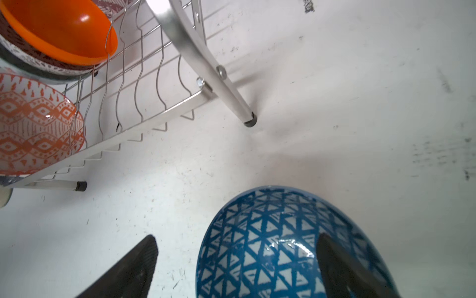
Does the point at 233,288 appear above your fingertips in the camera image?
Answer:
no
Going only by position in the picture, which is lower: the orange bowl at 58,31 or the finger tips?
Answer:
the finger tips
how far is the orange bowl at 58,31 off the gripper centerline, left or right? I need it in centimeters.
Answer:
24.1 cm left
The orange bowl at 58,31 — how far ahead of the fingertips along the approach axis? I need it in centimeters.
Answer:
21.1 cm
